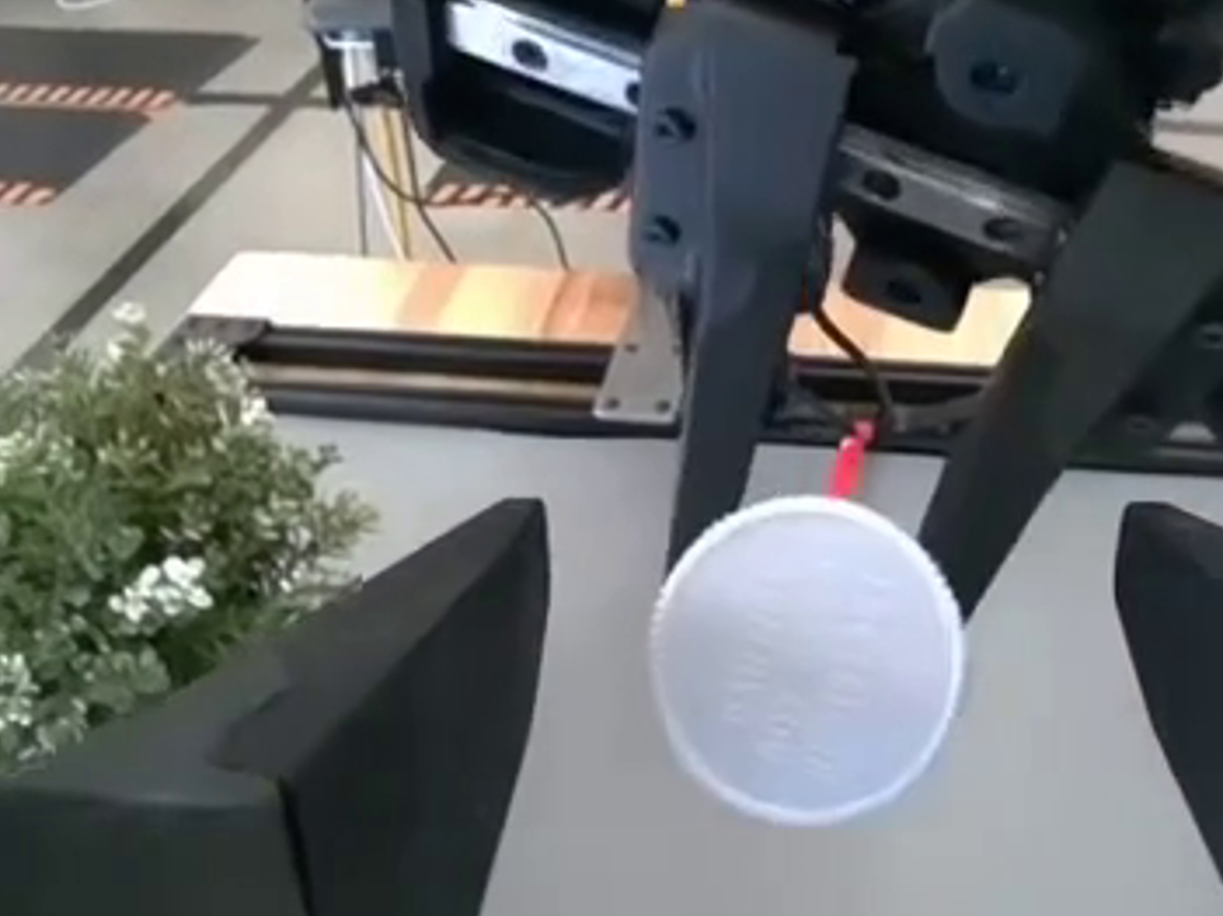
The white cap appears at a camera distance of 9 cm.
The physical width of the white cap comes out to 3 cm.
